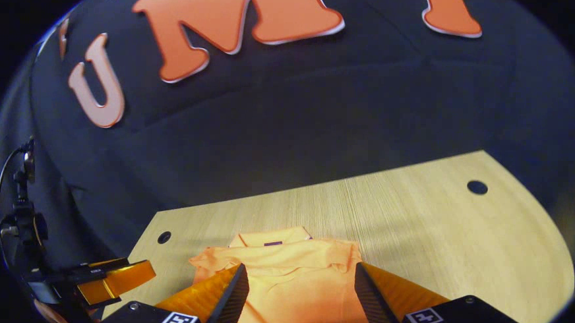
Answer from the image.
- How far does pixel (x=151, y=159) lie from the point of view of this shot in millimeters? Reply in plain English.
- Pixel (x=151, y=159) is at a depth of 493 mm.
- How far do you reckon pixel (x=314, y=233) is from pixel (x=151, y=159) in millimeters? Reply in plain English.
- The distance separating pixel (x=314, y=233) and pixel (x=151, y=159) is roughly 468 mm.
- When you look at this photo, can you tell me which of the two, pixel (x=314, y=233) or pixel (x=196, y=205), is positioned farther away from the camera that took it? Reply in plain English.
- In terms of distance to the camera, between pixel (x=314, y=233) and pixel (x=196, y=205) the larger belongs to pixel (x=196, y=205).
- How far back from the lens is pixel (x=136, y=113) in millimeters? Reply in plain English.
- Relative to the camera, pixel (x=136, y=113) sits at a depth of 401 mm.
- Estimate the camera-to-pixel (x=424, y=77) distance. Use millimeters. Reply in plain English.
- From the lens, pixel (x=424, y=77) is about 320 mm away.
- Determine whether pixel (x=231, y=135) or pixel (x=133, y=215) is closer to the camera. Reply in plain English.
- Looking at pixel (x=231, y=135) and pixel (x=133, y=215), what sits nearer the lens is pixel (x=231, y=135).
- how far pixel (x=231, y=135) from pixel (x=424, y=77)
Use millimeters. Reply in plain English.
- The distance separating pixel (x=231, y=135) and pixel (x=424, y=77) is roughly 420 mm.
